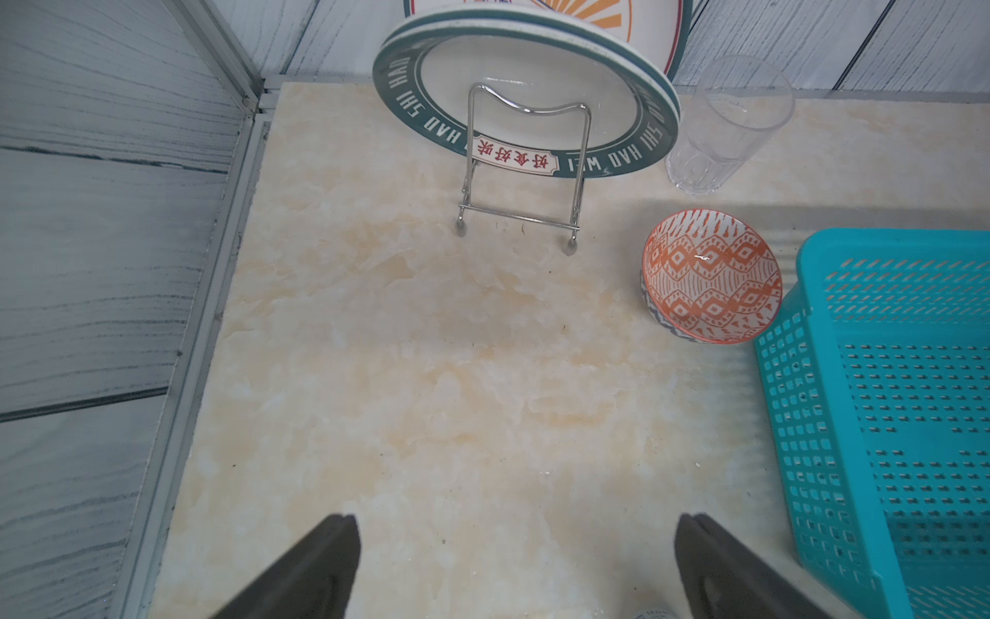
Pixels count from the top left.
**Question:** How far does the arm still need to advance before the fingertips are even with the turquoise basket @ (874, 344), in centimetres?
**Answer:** 22.4 centimetres

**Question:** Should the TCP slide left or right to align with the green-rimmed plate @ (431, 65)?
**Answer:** Left

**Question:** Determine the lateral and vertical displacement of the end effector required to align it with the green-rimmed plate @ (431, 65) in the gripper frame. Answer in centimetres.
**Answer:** Left: 4.7 centimetres, up: 12.7 centimetres

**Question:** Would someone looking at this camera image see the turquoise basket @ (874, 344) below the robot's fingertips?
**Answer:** No

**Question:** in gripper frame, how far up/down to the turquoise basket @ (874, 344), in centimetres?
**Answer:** Down: 7.3 centimetres

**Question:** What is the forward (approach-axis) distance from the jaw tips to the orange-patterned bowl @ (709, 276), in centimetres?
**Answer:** 25.2 centimetres

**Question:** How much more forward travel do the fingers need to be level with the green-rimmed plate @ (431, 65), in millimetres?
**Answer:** 197 millimetres

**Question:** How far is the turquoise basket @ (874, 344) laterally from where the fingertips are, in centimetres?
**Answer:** Right: 34.9 centimetres

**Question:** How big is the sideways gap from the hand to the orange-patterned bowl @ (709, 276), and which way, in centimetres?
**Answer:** Right: 19.2 centimetres

